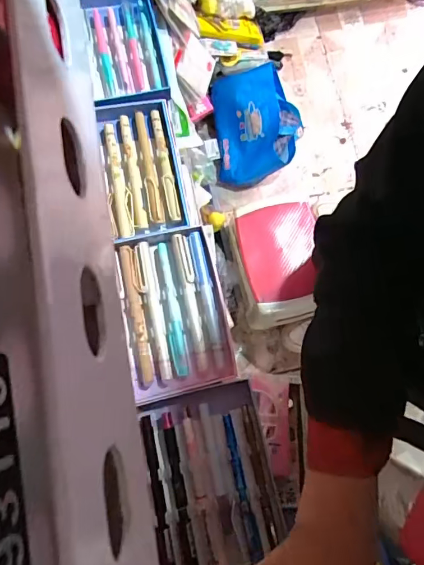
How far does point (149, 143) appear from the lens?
50.3 centimetres

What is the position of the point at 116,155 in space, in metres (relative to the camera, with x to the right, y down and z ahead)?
(-0.109, -0.147, 0.490)

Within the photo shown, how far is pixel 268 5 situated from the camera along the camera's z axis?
4.360 ft

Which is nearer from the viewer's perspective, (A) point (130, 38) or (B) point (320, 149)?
(A) point (130, 38)

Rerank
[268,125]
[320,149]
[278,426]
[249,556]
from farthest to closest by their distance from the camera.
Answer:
[320,149] > [268,125] > [278,426] > [249,556]

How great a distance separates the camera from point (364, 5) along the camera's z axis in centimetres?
142.2

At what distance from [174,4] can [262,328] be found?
2.846 feet

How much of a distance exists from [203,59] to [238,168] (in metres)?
0.384

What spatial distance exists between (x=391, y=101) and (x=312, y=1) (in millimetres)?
436

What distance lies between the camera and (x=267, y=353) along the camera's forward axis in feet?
4.248

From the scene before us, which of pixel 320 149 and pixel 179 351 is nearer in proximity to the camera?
pixel 179 351

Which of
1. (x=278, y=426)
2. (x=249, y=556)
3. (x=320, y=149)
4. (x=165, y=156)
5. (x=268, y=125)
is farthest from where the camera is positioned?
(x=320, y=149)

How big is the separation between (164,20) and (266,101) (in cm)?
51.3

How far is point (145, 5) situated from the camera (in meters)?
0.537

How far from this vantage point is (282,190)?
1373mm

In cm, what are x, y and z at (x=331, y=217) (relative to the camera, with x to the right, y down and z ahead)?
(9.5, -5.2, 33.4)

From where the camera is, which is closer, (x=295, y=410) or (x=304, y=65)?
(x=295, y=410)

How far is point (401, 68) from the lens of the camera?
1.416 m

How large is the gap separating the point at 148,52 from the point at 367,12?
1314mm

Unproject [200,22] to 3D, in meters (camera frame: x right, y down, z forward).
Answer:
(-0.036, -0.781, 1.216)

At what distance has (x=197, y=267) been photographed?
18.12 inches

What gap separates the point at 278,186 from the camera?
137.4cm

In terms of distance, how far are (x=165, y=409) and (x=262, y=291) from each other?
0.630 m
